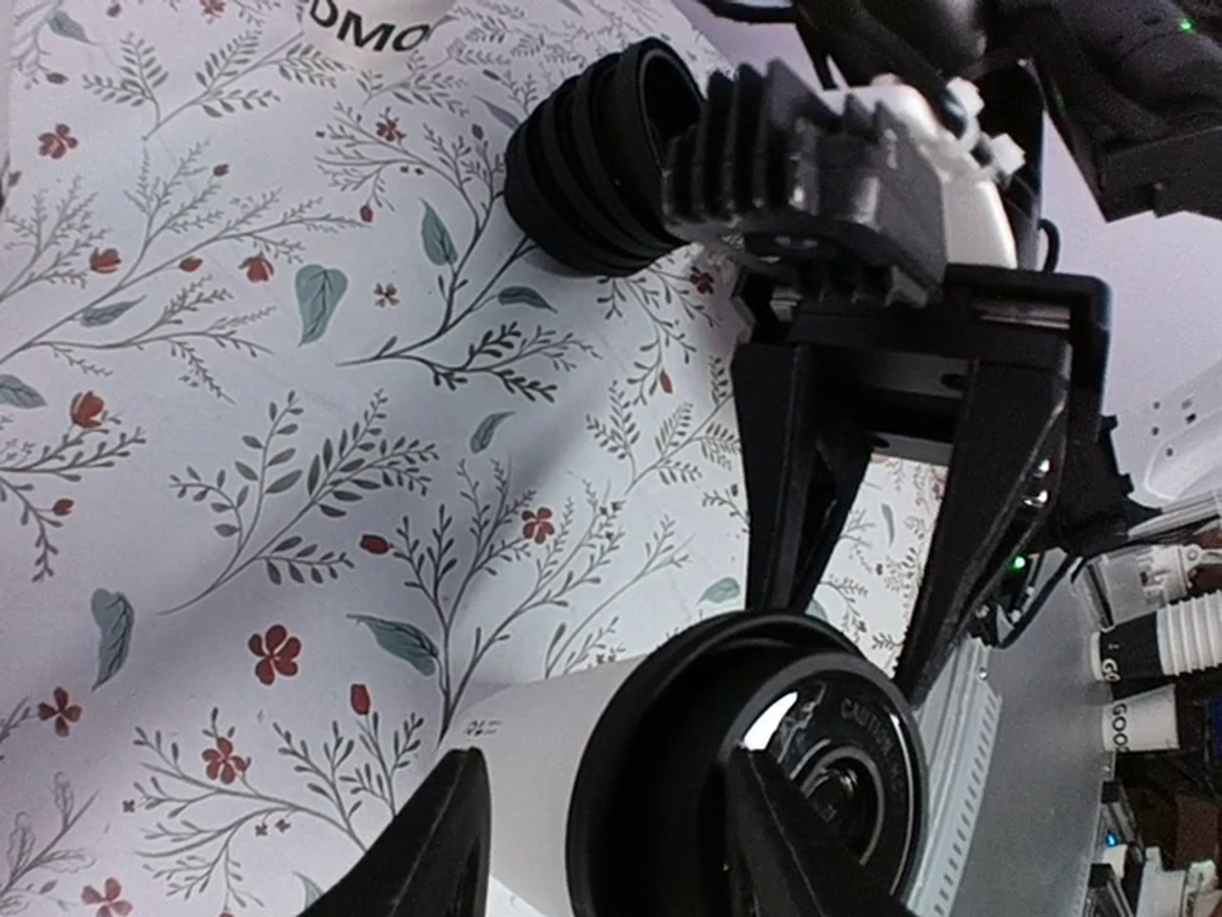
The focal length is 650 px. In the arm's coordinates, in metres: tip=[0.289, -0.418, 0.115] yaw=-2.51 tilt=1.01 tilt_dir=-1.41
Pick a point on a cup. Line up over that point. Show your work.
Cup: pixel (363, 33)
Going straight down, the gripper lands at: (602, 778)
Error right in the image ≈ -0.067 m
Error up in the image ≈ 0.268 m
Image right, in the arm's axes = (cos(yaw), sin(yaw)) = (cos(-2.51), sin(-2.51)) = (-0.807, -0.590)
Image up, in the arm's axes = (-sin(yaw), cos(yaw)) = (0.590, -0.807)
Move = error right · image right + error up · image up = -0.067 · (-0.807, -0.590) + 0.268 · (0.590, -0.807) = (0.212, -0.177) m
Target = tip + move = (0.289, -0.418) + (0.212, -0.177) = (0.501, -0.595) m
Length of the move = √(0.212² + (-0.177)²) = 0.276 m
Lined up already (within 0.02 m)? 0.276 ≥ 0.02, so no
